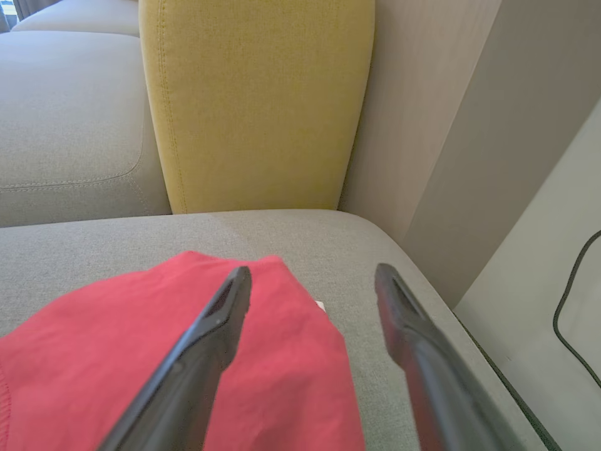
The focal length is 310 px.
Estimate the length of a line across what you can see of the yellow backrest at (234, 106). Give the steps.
True span ≈ 29.6 cm
Edge pixels: (151, 106), (360, 106)
Span in the image = 360 - 151 = 209 px
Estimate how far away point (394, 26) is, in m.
0.398
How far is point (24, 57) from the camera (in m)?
0.782
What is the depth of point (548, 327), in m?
0.494
